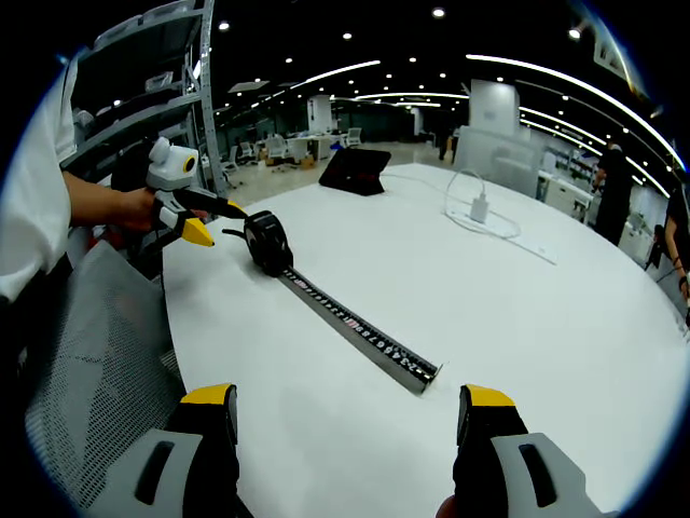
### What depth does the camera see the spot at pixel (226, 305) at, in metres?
The camera sees the spot at pixel (226, 305) at a depth of 0.269 metres.

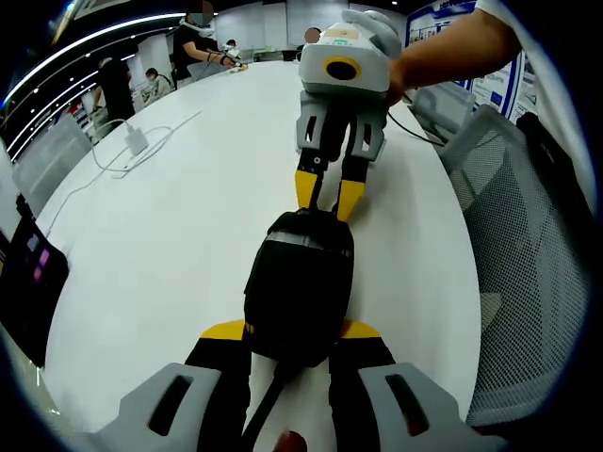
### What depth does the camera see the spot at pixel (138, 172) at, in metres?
The camera sees the spot at pixel (138, 172) at a depth of 0.276 metres.

